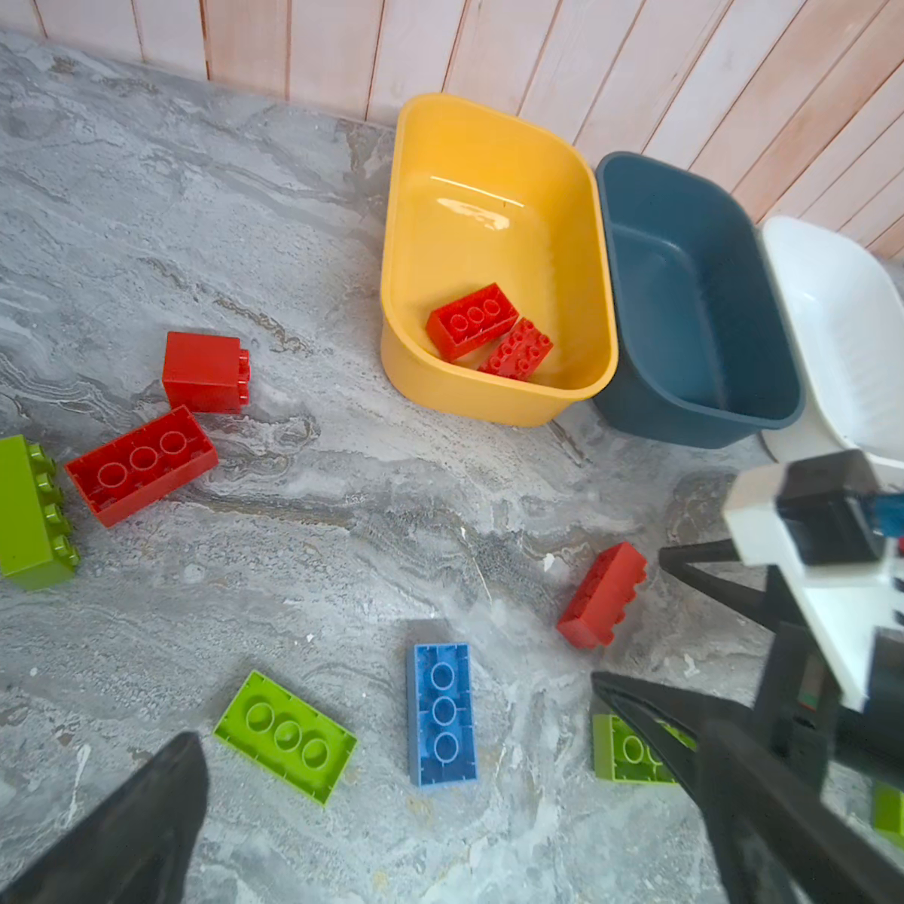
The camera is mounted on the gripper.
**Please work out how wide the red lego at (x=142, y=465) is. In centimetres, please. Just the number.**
3.8

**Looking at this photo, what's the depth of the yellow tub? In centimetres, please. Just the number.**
45.0

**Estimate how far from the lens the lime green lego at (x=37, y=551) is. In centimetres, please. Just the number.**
23.0

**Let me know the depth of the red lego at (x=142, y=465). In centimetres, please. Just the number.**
27.6

